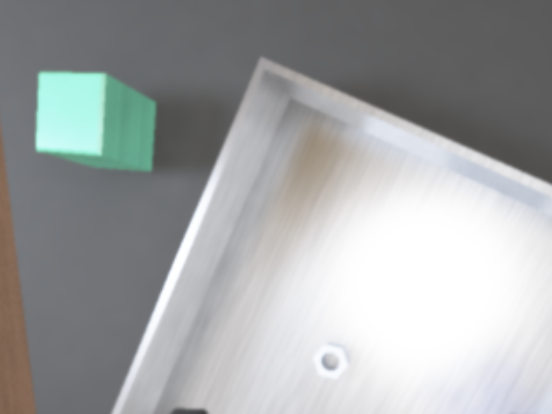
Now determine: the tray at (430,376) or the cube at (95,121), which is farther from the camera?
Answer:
The cube
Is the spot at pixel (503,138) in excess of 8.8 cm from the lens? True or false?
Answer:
True
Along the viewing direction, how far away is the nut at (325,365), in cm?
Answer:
20.3 cm
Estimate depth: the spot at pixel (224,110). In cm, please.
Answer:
25.3 cm
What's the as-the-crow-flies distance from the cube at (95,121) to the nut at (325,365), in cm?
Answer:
16.7 cm
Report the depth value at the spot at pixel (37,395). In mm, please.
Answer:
281 mm
